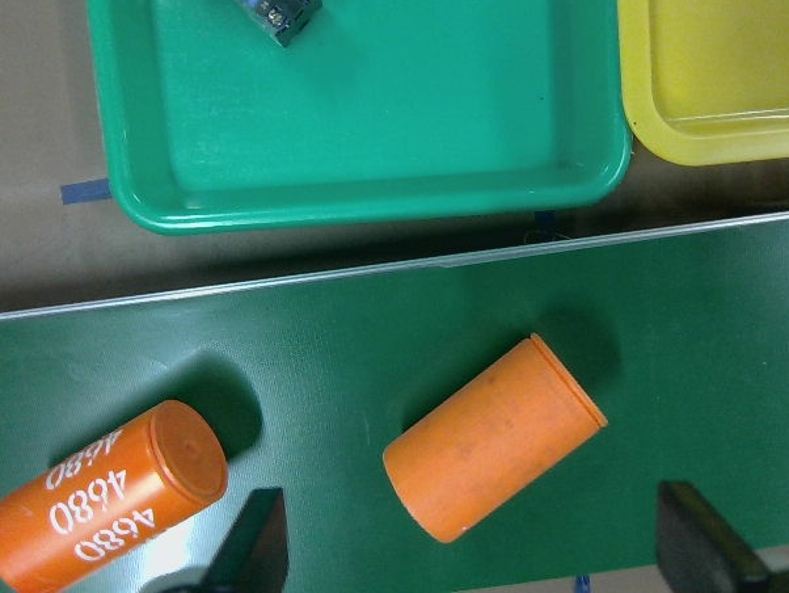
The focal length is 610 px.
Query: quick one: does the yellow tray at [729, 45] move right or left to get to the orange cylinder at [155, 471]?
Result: left
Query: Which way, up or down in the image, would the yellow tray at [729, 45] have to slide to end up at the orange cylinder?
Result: down
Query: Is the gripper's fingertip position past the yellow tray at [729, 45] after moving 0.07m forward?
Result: nope
